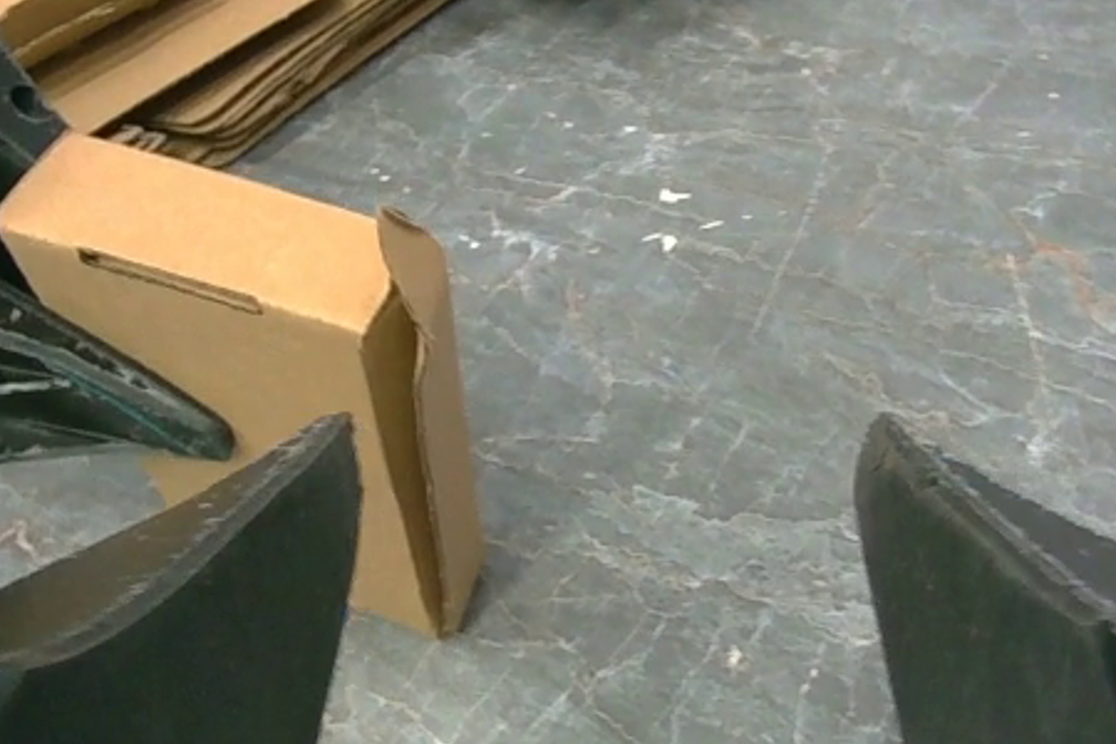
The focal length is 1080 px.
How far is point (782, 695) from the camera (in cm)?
26.8
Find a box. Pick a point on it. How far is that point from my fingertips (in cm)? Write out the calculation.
Where the fingertips would meet: at (605, 436), depth ≈ 15.0 cm
Box: at (269, 293), depth ≈ 19.5 cm
Forward = object depth − fingertip depth = 19.5 − 15.0 = 4.5 cm
Right of the fingertips ≈ -6.2 cm
Down from the fingertips ≈ -2.1 cm
Total distance = √(forward² + right² + down²) = √(4.5² + (-6.2)² + (-2.1)²) = 7.9 cm
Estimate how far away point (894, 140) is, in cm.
40.8
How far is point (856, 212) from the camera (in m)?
0.384
